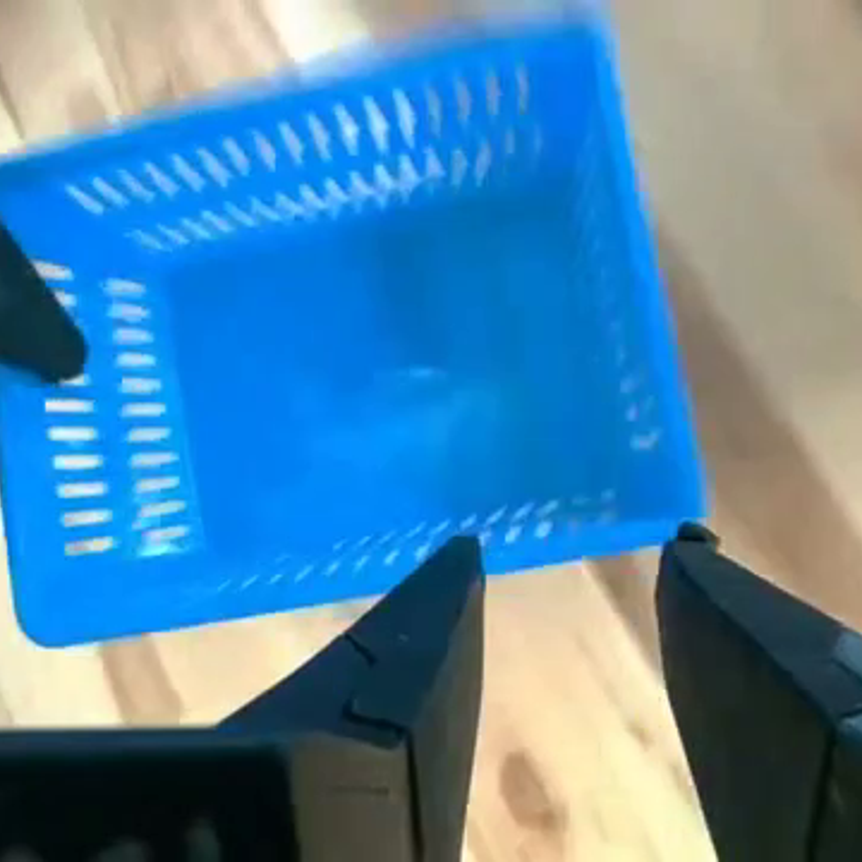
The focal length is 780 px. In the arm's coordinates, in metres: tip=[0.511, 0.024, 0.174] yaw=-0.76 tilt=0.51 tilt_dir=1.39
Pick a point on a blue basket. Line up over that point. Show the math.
Blue basket: pixel (345, 255)
Spot straight below the gripper: (679, 514)
Offset right in the picture ~ -0.105 m
Offset up in the picture ~ 0.087 m
Picture right, in the arm's axes = (cos(yaw), sin(yaw)) = (cos(-0.76), sin(-0.76)) = (0.725, -0.689)
Picture up, in the arm's axes = (-sin(yaw), cos(yaw)) = (0.689, 0.725)
Move = offset right * picture right + offset up * picture up = -0.105 * (0.725, -0.689) + 0.087 * (0.689, 0.725) = (-0.016, 0.135) m
Target = tip + move = (0.511, 0.024) + (-0.016, 0.135) = (0.495, 0.159) m
Length of the move = sqrt((-0.016)**2 + 0.135**2) = 0.136 m
Lined up before moving (within 0.02 m)? 0.136 >= 0.02, so no
